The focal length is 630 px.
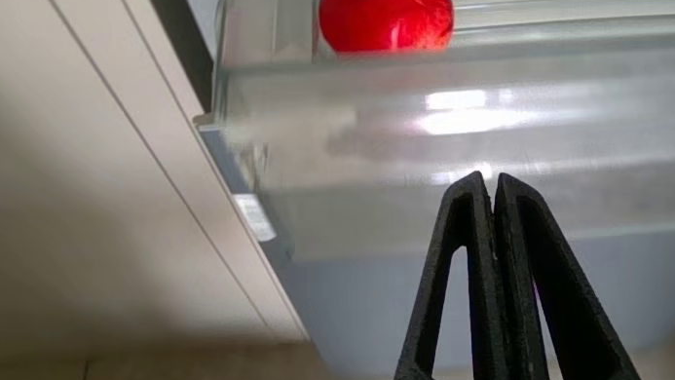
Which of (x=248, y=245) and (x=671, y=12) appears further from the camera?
(x=248, y=245)

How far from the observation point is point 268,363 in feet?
3.939

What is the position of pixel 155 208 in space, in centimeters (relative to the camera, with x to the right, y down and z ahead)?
(-21.1, 2.2, 78.6)

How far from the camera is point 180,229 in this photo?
2.716 feet

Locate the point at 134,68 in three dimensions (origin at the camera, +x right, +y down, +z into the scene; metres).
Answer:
(-0.173, -0.106, 0.588)

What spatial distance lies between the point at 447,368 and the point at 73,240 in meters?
0.569

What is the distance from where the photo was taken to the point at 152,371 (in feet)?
3.989

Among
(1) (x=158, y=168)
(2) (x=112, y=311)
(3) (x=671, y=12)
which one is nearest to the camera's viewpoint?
(3) (x=671, y=12)

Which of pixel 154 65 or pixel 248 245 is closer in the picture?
pixel 154 65

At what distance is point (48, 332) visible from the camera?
1.109 metres

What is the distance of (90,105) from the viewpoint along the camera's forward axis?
62.9 cm

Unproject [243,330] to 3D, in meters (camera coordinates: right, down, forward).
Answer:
(-0.161, 0.247, 1.136)

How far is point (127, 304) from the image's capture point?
102.5 centimetres

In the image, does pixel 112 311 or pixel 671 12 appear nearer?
pixel 671 12

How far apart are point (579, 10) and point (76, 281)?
0.782 metres

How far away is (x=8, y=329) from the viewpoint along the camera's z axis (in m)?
1.095

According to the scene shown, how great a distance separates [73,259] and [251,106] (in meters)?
0.713

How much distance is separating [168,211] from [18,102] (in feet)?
0.701

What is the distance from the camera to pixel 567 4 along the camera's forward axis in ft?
1.457

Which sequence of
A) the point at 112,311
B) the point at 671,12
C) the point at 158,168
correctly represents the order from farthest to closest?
the point at 112,311
the point at 158,168
the point at 671,12

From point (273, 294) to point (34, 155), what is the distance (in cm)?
42.2

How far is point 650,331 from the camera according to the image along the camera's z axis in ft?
3.165

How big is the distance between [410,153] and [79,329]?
0.976 m
